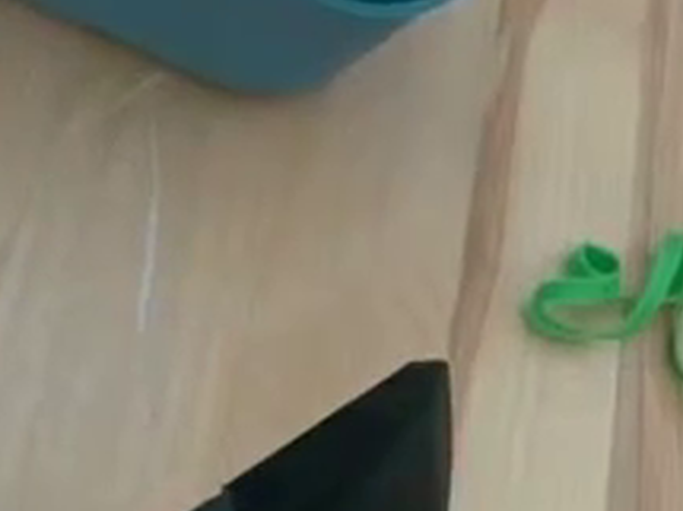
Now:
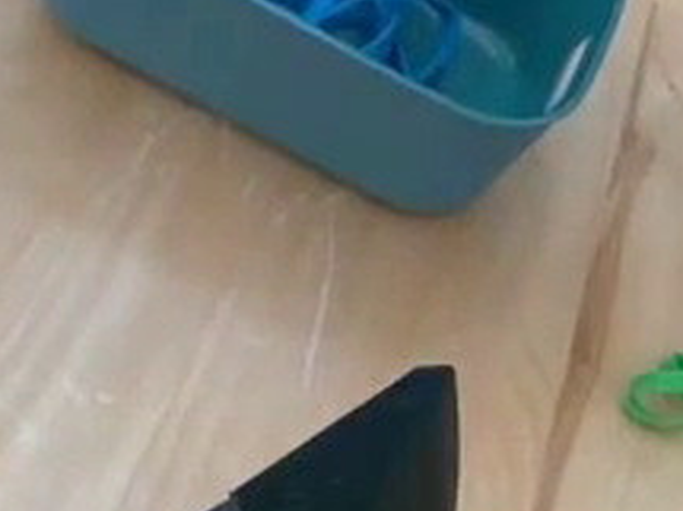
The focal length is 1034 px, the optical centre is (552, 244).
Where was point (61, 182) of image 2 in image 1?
out of view
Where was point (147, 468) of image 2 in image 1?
out of view
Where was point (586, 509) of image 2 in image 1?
[492, 449]
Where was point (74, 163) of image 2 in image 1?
out of view
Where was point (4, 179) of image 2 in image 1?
out of view
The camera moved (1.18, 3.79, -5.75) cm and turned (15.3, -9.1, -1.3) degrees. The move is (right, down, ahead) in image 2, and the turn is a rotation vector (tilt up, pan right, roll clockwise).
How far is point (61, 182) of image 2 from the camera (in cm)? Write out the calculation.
Same point in image 1: out of view, so can't triangulate
Estimated depth ≈ 25.8 cm
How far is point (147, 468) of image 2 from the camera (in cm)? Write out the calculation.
Same point in image 1: out of view, so can't triangulate
Estimated depth ≈ 23.2 cm
